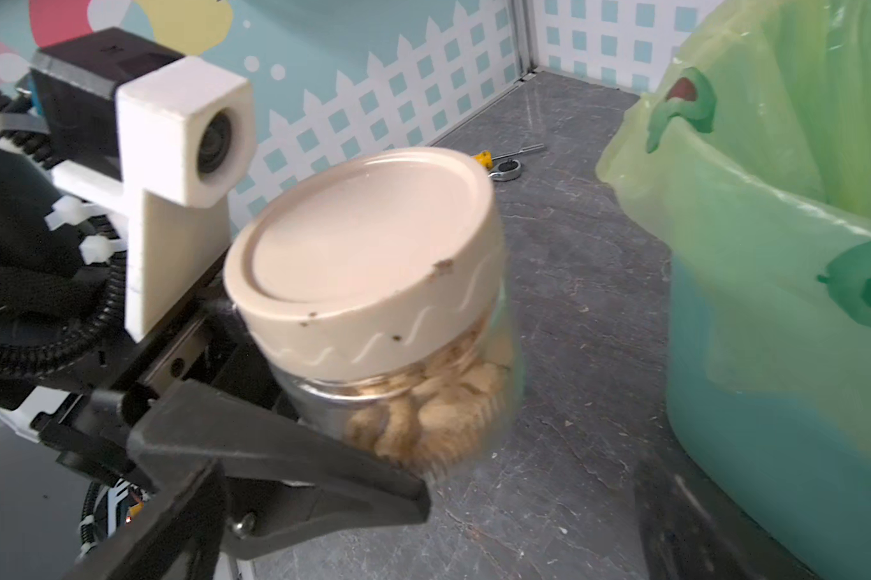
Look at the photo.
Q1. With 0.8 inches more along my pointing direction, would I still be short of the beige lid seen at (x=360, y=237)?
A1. yes

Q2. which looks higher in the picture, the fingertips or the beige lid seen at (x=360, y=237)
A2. the beige lid seen at (x=360, y=237)

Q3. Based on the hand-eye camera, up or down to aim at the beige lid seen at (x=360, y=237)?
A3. up

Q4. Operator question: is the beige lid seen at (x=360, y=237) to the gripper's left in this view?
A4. yes

